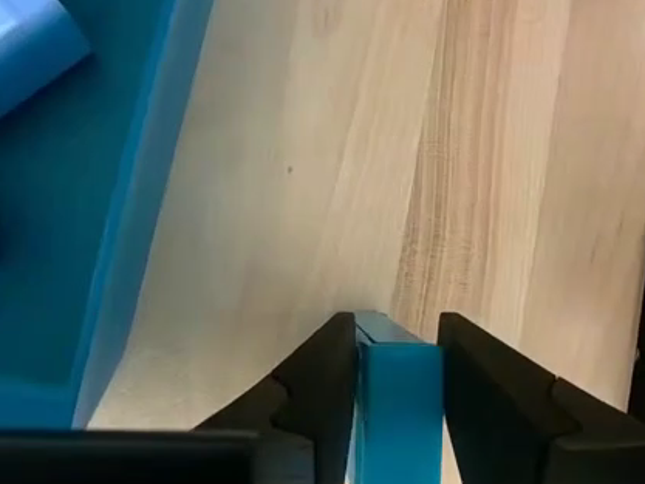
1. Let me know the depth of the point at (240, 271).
The camera is 15.5 centimetres from the point at (240, 271).
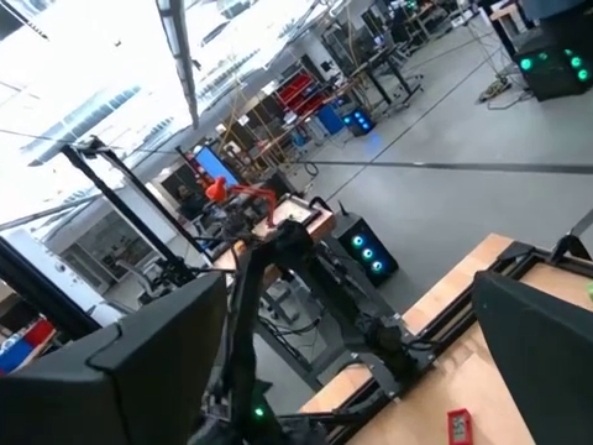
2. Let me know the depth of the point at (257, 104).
The camera is 537.7 centimetres from the point at (257, 104).
